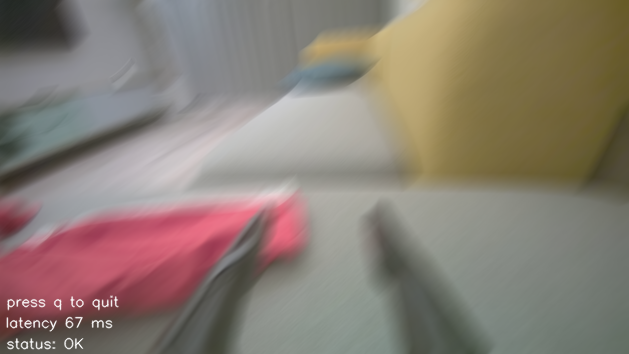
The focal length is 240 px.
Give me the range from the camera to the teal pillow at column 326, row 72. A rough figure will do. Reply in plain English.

The z-distance from the camera to the teal pillow at column 326, row 72 is 1.5 metres.

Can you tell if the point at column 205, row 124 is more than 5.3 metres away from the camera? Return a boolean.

false

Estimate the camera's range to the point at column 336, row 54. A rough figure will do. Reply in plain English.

The z-distance from the camera to the point at column 336, row 54 is 2.5 metres.

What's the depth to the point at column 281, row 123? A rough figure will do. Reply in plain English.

In this image, the depth of the point at column 281, row 123 is roughly 0.8 metres.

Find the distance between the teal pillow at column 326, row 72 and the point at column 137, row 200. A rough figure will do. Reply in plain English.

From the teal pillow at column 326, row 72 to the point at column 137, row 200 it is 1.4 metres.

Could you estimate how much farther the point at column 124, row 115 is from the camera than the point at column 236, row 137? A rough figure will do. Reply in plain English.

How much farther the point at column 124, row 115 is than the point at column 236, row 137 from the camera: 1.6 metres.

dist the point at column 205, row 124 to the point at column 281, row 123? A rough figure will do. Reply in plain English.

The vector from the point at column 205, row 124 to the point at column 281, row 123 has a length of 2.2 metres.

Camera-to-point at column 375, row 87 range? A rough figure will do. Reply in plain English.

From the viewpoint of this photo, the point at column 375, row 87 is 1.5 metres away.

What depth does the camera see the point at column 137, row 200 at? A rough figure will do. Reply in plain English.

The distance between the lens and the point at column 137, row 200 is 0.4 metres.

